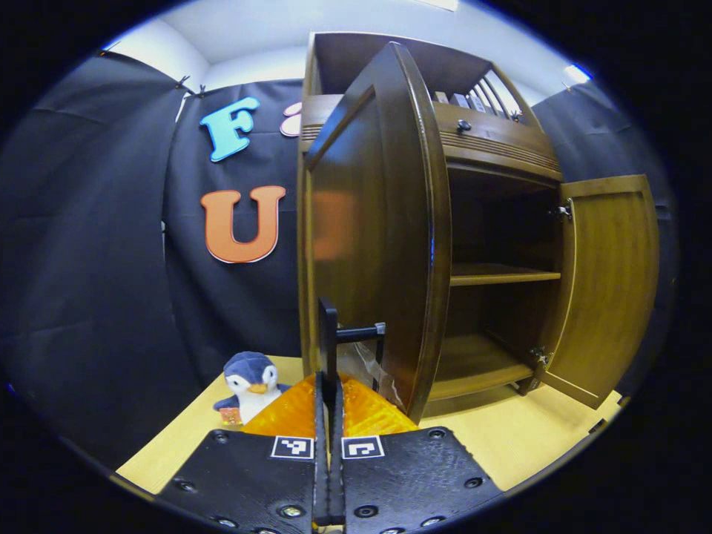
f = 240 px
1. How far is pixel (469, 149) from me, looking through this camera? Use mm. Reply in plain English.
Along the camera's viewing axis, pixel (469, 149) is 321 mm out.
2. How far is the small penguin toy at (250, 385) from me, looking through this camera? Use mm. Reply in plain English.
Along the camera's viewing axis, the small penguin toy at (250, 385) is 316 mm out.
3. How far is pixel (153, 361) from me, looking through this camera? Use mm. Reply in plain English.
Along the camera's viewing axis, pixel (153, 361) is 485 mm out.
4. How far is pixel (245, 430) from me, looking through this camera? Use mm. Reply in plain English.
Along the camera's viewing axis, pixel (245, 430) is 64 mm out.
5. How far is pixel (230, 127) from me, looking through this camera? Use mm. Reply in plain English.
Along the camera's viewing axis, pixel (230, 127) is 659 mm out.
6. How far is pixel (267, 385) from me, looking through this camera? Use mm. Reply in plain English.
Along the camera's viewing axis, pixel (267, 385) is 334 mm out.
